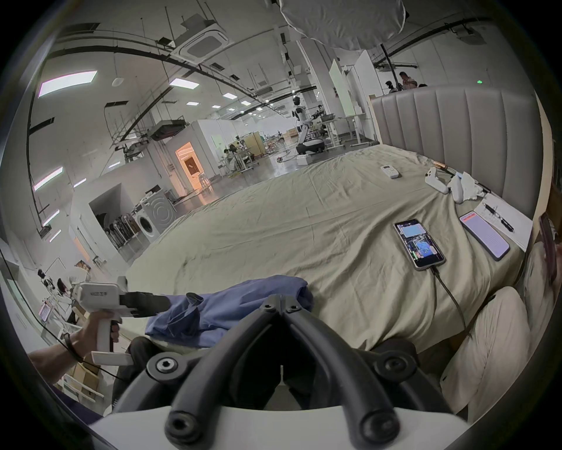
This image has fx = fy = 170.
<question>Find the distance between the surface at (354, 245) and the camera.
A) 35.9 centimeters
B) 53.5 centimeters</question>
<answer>A) 35.9 centimeters</answer>
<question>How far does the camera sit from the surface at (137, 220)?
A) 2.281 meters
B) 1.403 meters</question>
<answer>A) 2.281 meters</answer>
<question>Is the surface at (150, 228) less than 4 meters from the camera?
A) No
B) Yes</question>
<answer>B) Yes</answer>
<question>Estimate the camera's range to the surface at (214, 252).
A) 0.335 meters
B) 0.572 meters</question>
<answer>B) 0.572 meters</answer>
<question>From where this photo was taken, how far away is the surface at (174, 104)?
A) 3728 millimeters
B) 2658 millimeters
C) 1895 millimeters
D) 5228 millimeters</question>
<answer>D) 5228 millimeters</answer>
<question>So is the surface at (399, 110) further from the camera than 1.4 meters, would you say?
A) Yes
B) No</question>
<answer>B) No</answer>
